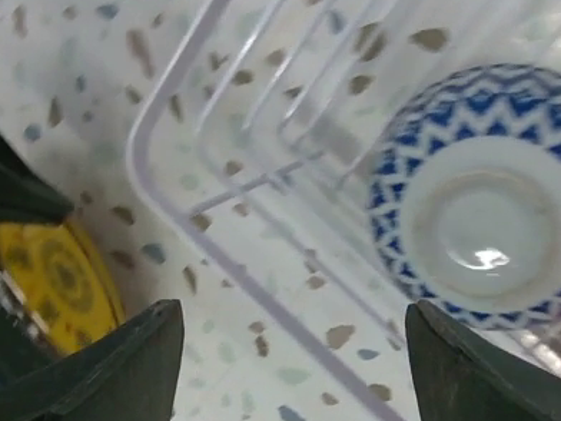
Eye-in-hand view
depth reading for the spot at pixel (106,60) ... 13.9 inches
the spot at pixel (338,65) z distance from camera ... 11.5 inches
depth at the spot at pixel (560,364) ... 10.6 inches
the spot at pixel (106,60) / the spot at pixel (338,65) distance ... 5.9 inches
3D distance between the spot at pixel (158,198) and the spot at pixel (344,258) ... 5.0 inches
